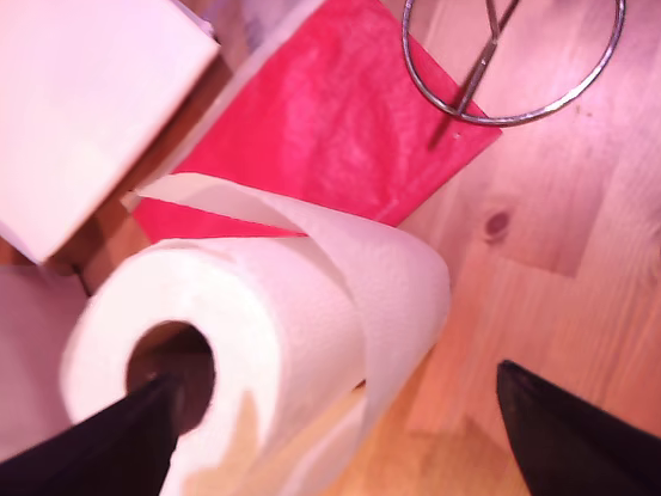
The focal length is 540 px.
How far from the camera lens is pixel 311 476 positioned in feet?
0.681

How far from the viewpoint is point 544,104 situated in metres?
0.351

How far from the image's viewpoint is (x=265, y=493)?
0.194m

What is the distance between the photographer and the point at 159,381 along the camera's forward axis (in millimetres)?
120

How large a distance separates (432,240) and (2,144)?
1.036ft

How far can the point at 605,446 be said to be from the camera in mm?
90

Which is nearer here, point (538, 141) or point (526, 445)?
point (526, 445)

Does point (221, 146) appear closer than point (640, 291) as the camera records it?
No

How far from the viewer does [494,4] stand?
0.361 metres

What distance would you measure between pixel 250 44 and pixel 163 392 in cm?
35.8

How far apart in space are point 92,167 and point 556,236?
0.327 meters

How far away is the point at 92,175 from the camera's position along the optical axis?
1.313 ft

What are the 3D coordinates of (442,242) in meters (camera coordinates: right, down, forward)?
(0.077, -0.004, 0.371)

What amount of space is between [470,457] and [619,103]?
244 mm

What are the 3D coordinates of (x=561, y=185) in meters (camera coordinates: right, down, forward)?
(0.146, -0.039, 0.347)

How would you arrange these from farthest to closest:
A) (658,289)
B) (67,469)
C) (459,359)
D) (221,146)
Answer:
(221,146), (459,359), (658,289), (67,469)

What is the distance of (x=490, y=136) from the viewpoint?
1.184 feet

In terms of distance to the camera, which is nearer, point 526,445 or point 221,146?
point 526,445

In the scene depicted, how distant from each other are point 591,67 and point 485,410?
228mm

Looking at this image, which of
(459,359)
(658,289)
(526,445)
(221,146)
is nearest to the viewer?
(526,445)

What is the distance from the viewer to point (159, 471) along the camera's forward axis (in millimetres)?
114

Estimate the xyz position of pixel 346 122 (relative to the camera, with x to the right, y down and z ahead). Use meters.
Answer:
(0.011, -0.090, 0.391)
